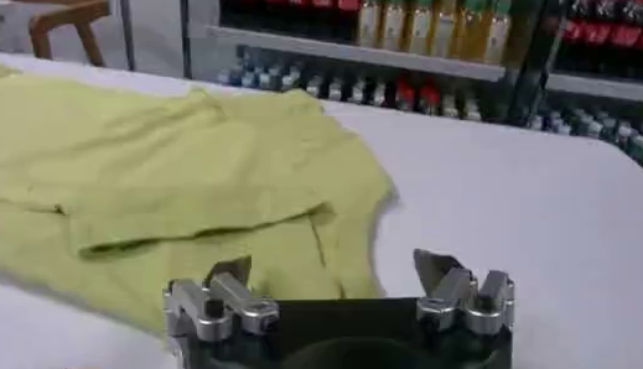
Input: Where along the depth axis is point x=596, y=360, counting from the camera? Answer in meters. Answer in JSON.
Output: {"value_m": 0.214}
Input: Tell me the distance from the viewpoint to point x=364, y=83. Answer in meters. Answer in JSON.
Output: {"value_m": 1.386}
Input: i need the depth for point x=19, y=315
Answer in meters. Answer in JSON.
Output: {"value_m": 0.208}
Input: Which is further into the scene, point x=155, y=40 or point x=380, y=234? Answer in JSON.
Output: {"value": "point x=155, y=40"}
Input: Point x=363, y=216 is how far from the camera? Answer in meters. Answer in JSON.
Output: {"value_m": 0.307}
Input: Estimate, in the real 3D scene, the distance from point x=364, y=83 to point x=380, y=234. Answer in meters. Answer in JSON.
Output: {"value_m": 1.159}
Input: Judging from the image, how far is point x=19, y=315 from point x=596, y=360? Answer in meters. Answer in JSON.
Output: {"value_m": 0.299}
